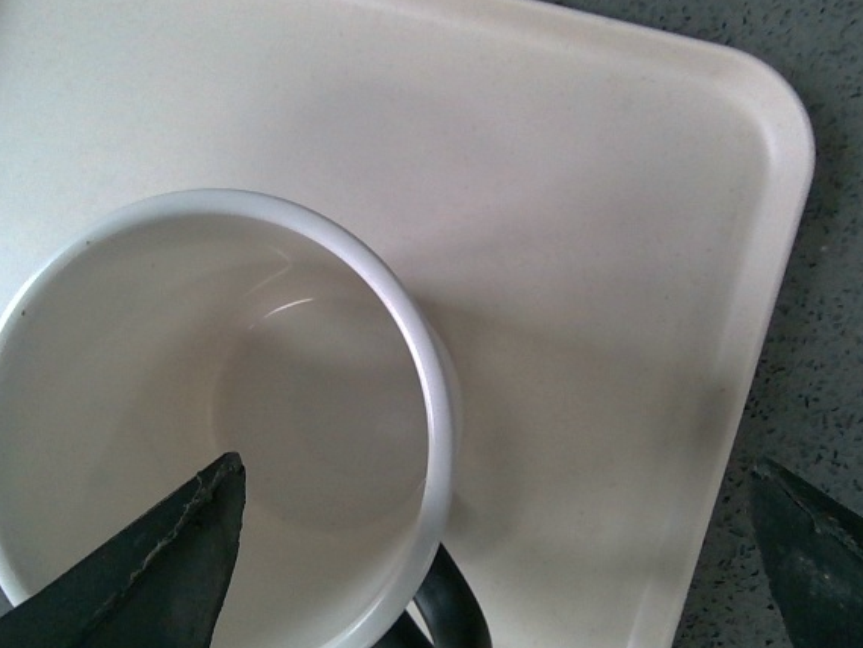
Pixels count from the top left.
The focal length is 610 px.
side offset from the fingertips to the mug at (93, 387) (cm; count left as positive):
+9.0
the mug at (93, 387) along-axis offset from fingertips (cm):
3.9
